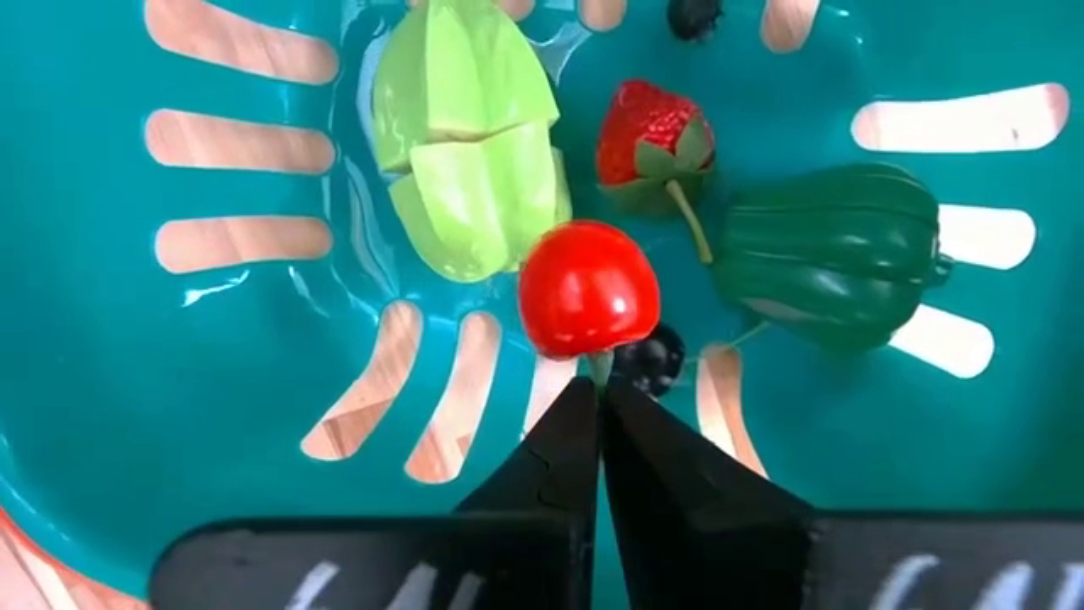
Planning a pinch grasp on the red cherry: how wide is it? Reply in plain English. The estimated width of the red cherry is 2.6 cm.
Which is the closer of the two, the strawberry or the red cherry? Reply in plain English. The nearer to the camera, of the strawberry and the red cherry, is the red cherry.
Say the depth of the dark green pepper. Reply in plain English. Relative to the camera, the dark green pepper sits at a depth of 13.2 cm.
